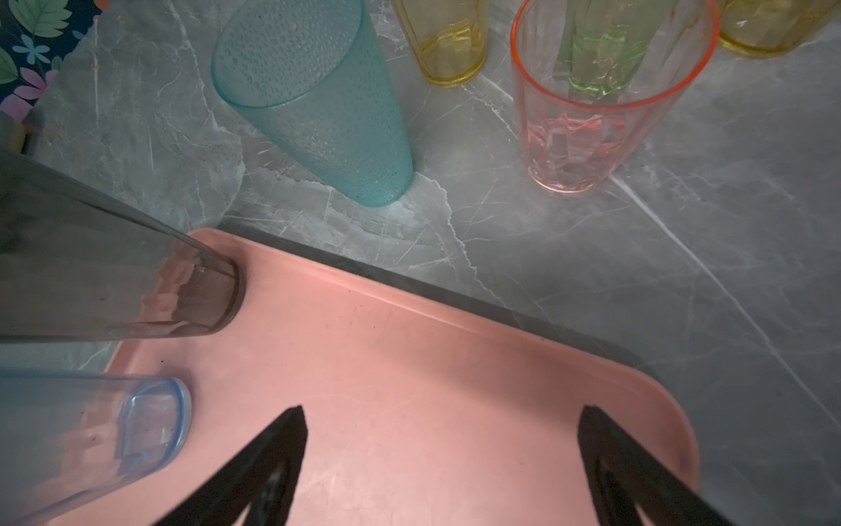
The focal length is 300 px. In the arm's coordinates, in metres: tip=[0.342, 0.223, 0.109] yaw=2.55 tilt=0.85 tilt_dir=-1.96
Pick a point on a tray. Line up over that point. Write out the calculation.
Tray: pixel (442, 400)
Going straight down, the gripper lands at: (470, 399)
Gap right in the picture ≈ -0.017 m
Gap up in the picture ≈ 0.000 m
Picture right, in the arm's axes = (cos(yaw), sin(yaw)) = (cos(2.55), sin(2.55)) = (-0.830, 0.558)
Picture up, in the arm's axes = (-sin(yaw), cos(yaw)) = (-0.558, -0.830)
Move = gap right × picture right + gap up × picture up = -0.017 × (-0.830, 0.558) + 0.000 × (-0.558, -0.830) = (0.014, -0.009) m
New position = tip + move = (0.342, 0.223) + (0.014, -0.009) = (0.356, 0.214) m
Length of the move = √(0.014² + (-0.009)²) = 0.017 m
Lined up before the move (within 0.02 m)? 0.017 < 0.02, so yes
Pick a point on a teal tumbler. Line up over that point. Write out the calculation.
Teal tumbler: pixel (308, 51)
Going straight down, the gripper lands at: (470, 399)
Gap right in the picture ≈ -0.075 m
Gap up in the picture ≈ 0.178 m
Picture right, in the arm's axes = (cos(yaw), sin(yaw)) = (cos(2.55), sin(2.55)) = (-0.830, 0.558)
Picture up, in the arm's axes = (-sin(yaw), cos(yaw)) = (-0.558, -0.830)
Move = gap right × picture right + gap up × picture up = -0.075 × (-0.830, 0.558) + 0.178 × (-0.558, -0.830) = (-0.037, -0.190) m
New position = tip + move = (0.342, 0.223) + (-0.037, -0.190) = (0.305, 0.033) m
Length of the move = √((-0.037)² + (-0.190)²) = 0.194 m
Lined up before the move (within 0.02 m)? 0.194 ≥ 0.02, so no
